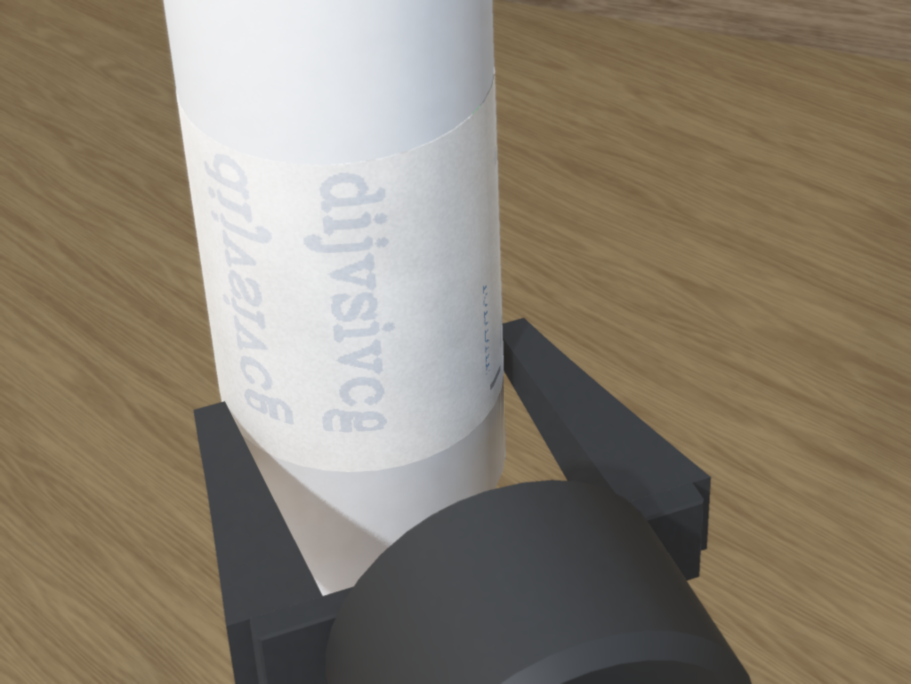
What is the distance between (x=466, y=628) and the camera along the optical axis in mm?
349

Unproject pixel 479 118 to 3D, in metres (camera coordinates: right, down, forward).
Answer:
(0.005, -0.041, 0.387)

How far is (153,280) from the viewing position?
2589 mm

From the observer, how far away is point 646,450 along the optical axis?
0.411 metres

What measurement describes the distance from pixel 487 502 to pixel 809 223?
2.092 meters

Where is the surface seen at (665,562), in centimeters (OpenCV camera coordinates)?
(3.7, 3.9, 36.9)

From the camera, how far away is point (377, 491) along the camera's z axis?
42.5 cm

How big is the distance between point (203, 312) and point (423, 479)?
2101mm

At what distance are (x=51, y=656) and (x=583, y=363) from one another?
644mm

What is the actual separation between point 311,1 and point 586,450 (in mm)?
111

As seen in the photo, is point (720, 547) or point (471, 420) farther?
point (720, 547)

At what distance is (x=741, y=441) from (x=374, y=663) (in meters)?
1.771

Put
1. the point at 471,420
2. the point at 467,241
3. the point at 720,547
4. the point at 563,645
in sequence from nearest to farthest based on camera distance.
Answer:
1. the point at 563,645
2. the point at 467,241
3. the point at 471,420
4. the point at 720,547

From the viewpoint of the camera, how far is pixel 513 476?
2.128 metres

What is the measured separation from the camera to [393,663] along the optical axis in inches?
14.00

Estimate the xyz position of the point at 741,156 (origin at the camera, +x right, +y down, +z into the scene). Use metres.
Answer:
(0.350, -0.227, 2.566)

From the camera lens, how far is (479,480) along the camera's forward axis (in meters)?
0.440

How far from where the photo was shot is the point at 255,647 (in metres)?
0.380

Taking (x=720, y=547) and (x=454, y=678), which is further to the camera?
(x=720, y=547)

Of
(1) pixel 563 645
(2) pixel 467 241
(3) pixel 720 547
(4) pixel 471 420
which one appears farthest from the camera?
(3) pixel 720 547

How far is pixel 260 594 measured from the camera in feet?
1.261

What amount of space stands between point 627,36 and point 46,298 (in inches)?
34.54
